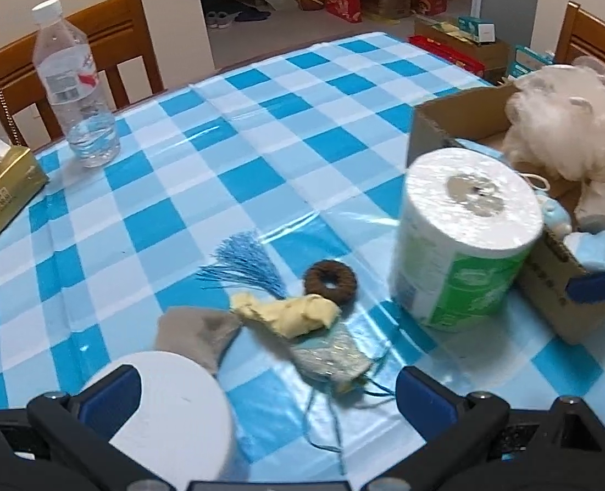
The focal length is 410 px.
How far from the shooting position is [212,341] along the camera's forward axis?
0.286 meters

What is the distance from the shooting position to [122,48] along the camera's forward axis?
2.480ft

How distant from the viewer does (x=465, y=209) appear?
0.249m

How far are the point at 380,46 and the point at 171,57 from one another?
5.423 feet

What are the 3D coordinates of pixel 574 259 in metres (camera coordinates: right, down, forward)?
(0.200, 0.006, 0.252)

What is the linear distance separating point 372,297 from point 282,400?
0.112 m

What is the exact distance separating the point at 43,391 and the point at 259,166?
31.6 centimetres

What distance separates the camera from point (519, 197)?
0.845ft

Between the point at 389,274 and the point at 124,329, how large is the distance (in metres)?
0.226

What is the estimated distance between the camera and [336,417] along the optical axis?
0.263m

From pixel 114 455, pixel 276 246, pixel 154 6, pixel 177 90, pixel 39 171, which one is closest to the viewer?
pixel 114 455

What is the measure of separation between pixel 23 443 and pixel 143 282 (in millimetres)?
287

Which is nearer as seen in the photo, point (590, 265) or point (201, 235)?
point (590, 265)

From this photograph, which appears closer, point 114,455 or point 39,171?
point 114,455

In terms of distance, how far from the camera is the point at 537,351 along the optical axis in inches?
11.20

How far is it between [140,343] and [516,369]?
11.84 inches

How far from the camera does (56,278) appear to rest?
0.355 m

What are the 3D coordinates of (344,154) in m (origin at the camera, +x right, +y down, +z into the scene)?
(0.048, -0.103, 0.453)

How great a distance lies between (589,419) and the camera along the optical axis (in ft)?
0.236

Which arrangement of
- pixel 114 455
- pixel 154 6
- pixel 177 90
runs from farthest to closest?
pixel 154 6, pixel 177 90, pixel 114 455

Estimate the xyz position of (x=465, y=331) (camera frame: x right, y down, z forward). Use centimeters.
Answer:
(13.0, 6.6, 30.1)

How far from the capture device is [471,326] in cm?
30.1

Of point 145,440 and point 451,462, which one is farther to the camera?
point 145,440
